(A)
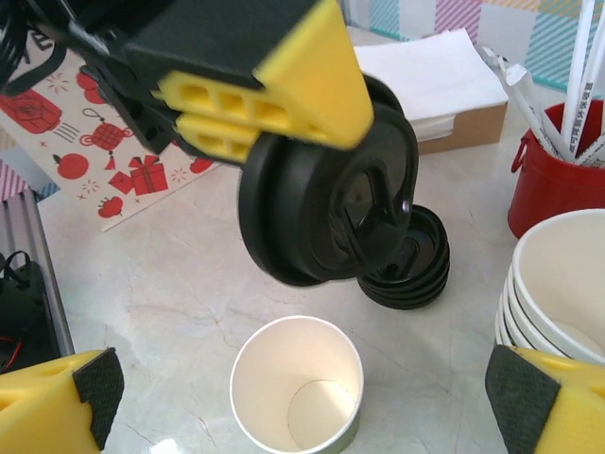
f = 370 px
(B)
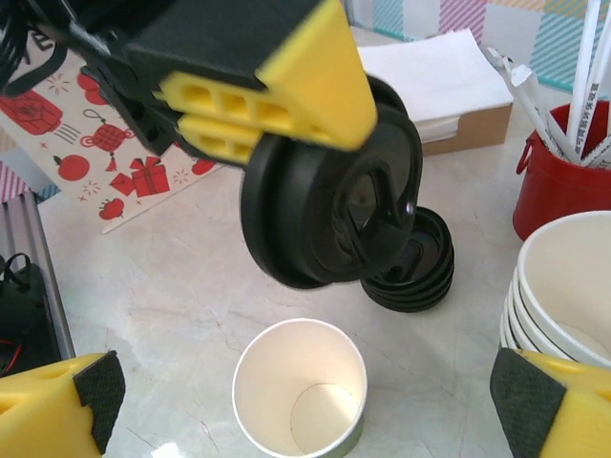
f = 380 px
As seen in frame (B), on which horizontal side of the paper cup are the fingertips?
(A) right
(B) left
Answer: (B) left
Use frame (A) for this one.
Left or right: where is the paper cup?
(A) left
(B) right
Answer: (B) right
